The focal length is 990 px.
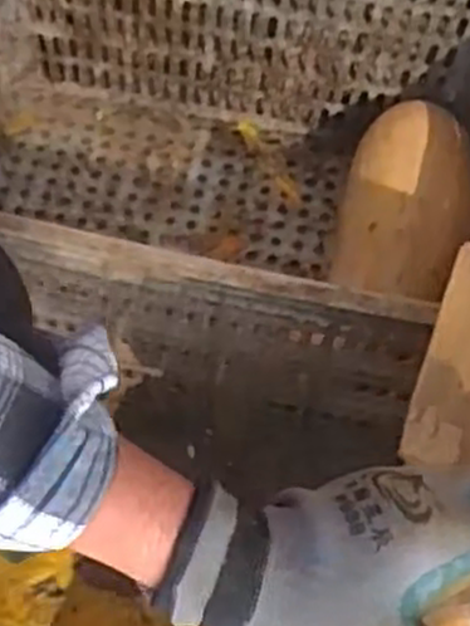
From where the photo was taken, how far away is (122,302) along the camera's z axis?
0.72 meters

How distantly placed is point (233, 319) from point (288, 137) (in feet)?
1.14

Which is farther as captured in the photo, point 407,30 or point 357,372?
point 407,30

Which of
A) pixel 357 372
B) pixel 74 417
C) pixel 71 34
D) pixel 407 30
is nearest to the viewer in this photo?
pixel 74 417

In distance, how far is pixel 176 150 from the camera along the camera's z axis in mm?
991

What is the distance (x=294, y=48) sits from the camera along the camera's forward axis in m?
0.91

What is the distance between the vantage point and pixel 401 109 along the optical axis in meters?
0.87

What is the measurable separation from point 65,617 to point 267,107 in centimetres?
51.6

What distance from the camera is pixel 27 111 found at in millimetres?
1009

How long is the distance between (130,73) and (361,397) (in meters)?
0.40

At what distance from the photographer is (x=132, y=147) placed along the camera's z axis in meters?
0.99

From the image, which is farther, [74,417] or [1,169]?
[1,169]

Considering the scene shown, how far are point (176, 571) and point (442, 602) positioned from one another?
0.10 m

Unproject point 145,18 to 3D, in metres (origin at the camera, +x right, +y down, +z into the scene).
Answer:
(-0.082, -0.268, 0.907)

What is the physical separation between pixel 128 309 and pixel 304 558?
38.3cm

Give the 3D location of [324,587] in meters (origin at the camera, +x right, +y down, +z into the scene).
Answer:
(0.033, 0.101, 0.366)

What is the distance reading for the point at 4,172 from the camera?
97.5 centimetres

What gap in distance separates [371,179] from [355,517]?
1.692 feet

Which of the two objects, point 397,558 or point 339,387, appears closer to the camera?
point 397,558

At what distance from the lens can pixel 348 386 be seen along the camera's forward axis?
795 mm

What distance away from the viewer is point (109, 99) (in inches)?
39.81

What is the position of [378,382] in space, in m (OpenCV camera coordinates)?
(0.111, 0.054, 0.782)

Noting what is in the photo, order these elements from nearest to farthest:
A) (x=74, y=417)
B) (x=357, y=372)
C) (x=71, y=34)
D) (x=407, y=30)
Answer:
(x=74, y=417)
(x=357, y=372)
(x=407, y=30)
(x=71, y=34)
